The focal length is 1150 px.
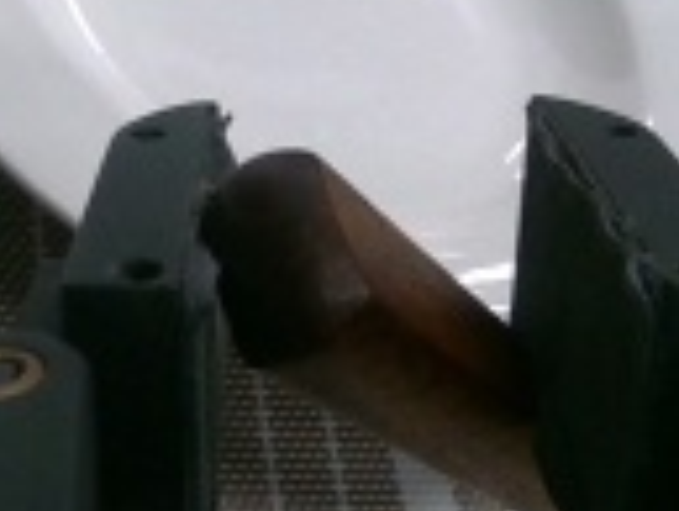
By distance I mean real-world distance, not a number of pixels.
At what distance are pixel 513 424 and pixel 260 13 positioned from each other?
15.7 cm

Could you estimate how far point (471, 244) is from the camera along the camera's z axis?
0.745 feet

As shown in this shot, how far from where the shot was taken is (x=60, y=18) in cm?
21.5

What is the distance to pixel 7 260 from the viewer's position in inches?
7.64

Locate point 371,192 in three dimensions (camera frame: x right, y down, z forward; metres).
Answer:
(0.006, -0.013, 0.232)

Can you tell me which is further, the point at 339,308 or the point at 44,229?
the point at 44,229

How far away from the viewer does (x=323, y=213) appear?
0.304 ft

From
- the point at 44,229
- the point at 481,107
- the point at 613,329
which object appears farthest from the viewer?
the point at 481,107

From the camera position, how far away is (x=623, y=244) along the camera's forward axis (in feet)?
0.288

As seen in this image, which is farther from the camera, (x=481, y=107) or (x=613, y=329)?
(x=481, y=107)

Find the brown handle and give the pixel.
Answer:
(381, 323)

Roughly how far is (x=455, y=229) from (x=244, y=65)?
0.055 meters

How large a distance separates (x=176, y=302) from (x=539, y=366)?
0.139 ft

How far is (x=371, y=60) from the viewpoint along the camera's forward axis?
0.830 feet

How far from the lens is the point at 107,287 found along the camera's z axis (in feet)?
0.261

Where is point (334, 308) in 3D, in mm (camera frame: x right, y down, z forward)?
(-1, 4, 91)

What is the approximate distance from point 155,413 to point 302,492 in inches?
4.70

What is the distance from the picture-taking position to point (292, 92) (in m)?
0.238
